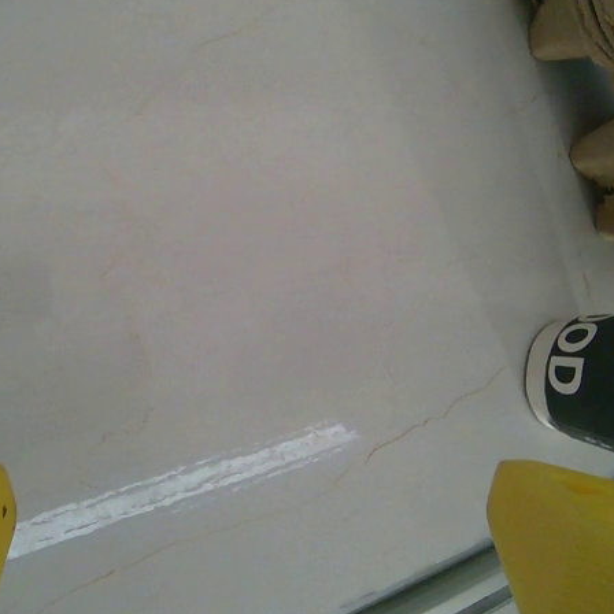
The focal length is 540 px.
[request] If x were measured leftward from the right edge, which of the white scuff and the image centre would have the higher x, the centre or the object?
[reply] the object
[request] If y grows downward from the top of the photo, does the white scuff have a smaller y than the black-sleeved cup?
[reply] no
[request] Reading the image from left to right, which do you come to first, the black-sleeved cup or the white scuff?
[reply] the white scuff
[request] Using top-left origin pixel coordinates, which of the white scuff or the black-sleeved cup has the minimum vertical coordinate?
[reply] the black-sleeved cup
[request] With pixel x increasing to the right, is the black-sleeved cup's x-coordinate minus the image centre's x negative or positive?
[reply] positive
